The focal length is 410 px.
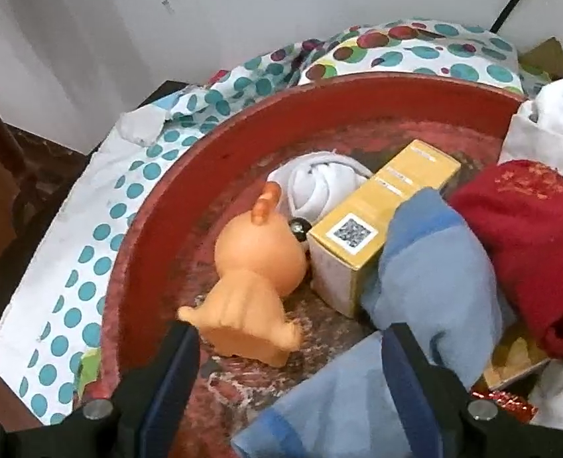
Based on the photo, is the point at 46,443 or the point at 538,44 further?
the point at 538,44

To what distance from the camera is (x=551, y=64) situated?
31.2cm

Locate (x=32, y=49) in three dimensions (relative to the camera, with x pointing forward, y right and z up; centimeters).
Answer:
(79.9, -61.7, 43.7)

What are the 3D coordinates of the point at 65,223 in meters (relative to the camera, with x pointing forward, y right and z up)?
(0.469, -0.276, 0.006)

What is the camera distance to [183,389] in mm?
97

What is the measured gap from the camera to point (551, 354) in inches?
4.68

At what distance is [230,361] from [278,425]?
0.065 meters

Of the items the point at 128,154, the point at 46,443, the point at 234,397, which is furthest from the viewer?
the point at 128,154

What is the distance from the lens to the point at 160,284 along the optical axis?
0.220m

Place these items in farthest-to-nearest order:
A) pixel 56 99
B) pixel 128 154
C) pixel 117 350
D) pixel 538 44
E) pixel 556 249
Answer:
pixel 56 99 → pixel 128 154 → pixel 538 44 → pixel 117 350 → pixel 556 249

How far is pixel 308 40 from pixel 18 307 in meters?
0.467

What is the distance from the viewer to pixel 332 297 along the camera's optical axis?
0.202 m

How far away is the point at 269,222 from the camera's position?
18.5cm

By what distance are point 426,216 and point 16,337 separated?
440 mm

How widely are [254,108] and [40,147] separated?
4.119 ft

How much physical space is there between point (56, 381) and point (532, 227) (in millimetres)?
416

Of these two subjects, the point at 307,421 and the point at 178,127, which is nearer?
the point at 307,421

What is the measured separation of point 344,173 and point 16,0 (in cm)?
92.8

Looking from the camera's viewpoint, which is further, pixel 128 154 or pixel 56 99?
pixel 56 99

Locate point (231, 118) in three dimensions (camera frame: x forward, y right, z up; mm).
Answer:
(256, -33, 71)

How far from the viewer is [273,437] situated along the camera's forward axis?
0.445 feet

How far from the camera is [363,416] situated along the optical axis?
5.73 inches

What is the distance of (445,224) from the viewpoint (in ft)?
0.487
